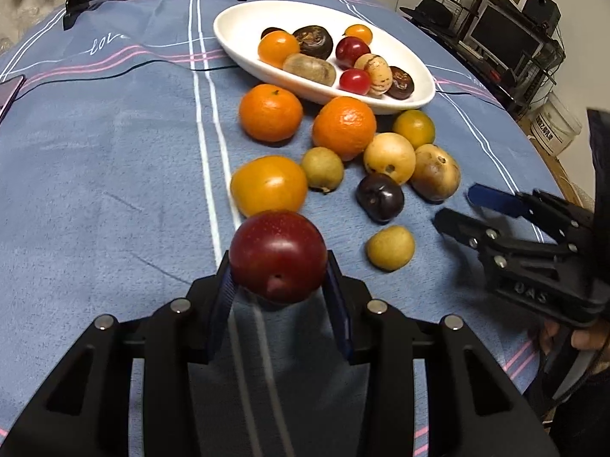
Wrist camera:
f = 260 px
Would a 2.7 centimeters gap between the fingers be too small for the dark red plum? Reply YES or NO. YES
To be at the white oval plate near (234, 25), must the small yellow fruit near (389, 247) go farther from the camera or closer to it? farther
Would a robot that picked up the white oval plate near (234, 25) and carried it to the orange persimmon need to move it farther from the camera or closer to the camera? closer
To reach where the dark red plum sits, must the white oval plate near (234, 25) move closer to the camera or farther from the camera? closer
